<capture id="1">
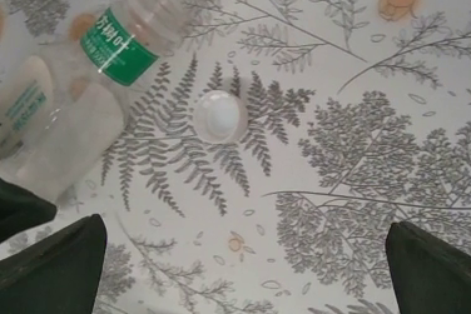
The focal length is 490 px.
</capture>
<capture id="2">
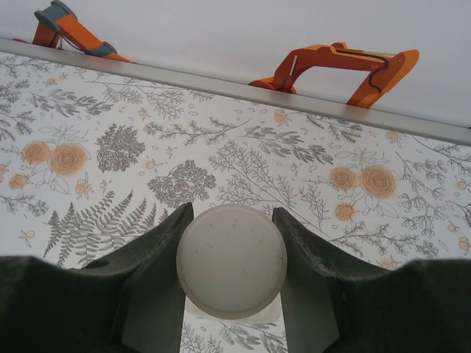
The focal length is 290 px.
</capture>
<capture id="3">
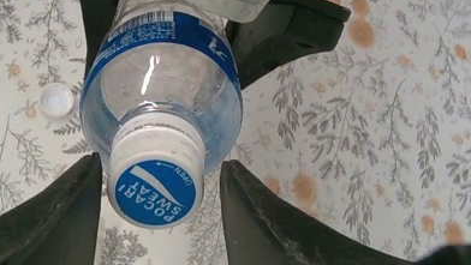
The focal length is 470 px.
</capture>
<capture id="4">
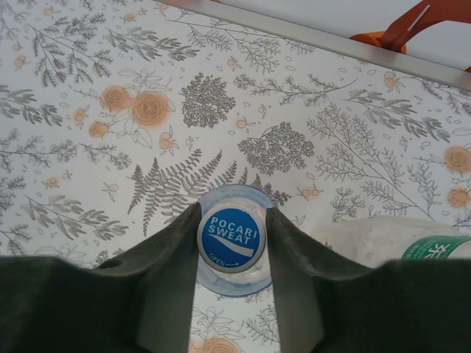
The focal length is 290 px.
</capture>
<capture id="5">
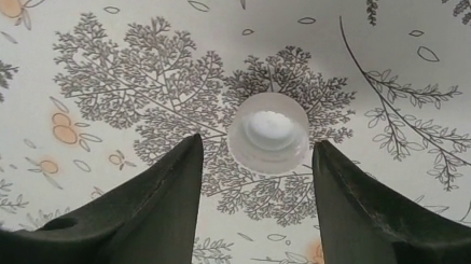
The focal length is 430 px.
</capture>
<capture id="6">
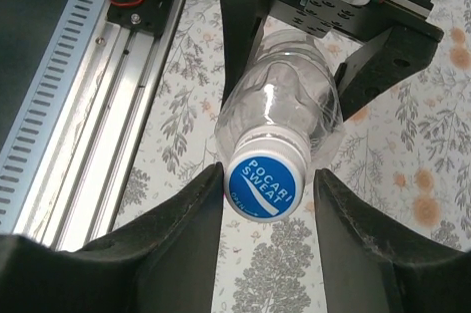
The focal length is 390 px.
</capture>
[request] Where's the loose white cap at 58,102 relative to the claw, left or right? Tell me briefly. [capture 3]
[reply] For the loose white cap at 58,102, it's left.
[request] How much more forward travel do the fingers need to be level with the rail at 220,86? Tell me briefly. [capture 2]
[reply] Approximately 10.1 in.
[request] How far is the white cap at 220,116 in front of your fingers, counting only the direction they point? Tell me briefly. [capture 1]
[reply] 5.1 in.
